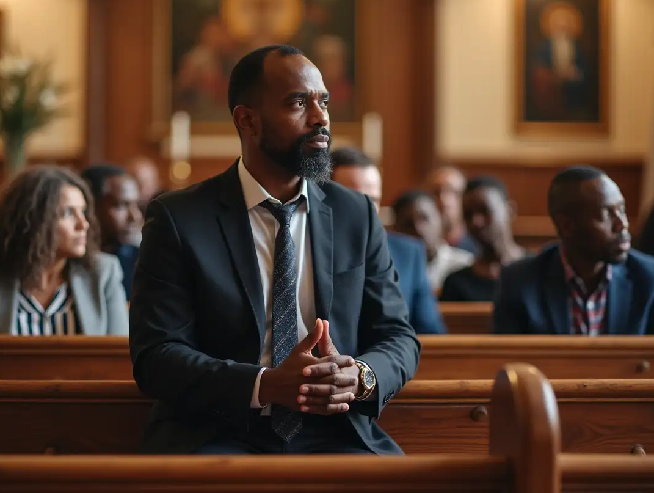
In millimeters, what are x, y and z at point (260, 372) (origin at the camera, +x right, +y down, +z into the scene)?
(-173, 329, 2312)

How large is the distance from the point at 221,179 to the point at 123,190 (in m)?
2.68

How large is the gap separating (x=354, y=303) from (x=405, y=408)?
356 mm

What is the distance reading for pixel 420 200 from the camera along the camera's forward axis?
605cm

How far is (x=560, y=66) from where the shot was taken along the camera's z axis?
9914 millimetres

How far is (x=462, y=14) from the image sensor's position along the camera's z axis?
9.98m

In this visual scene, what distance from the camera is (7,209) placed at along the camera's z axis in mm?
3877

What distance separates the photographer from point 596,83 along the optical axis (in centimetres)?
996

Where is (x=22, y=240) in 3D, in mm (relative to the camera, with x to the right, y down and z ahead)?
(-1275, -26, 3715)

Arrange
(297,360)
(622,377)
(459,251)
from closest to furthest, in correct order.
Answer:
(297,360) → (622,377) → (459,251)

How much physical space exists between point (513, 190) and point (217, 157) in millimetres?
3310

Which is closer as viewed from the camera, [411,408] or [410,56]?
[411,408]

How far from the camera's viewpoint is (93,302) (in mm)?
3777

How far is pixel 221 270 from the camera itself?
2.49 meters

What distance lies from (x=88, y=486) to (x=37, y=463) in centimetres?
10

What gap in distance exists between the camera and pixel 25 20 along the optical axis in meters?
9.78

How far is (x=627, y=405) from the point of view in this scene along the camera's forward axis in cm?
264

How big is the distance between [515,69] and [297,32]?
2440 millimetres

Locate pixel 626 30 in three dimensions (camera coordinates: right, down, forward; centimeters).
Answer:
(332, -239, 999)

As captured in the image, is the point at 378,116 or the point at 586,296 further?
the point at 378,116

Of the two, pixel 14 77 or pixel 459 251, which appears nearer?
pixel 459 251

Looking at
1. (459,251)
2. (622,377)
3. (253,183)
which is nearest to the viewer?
(253,183)

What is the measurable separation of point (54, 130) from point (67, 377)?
288 inches
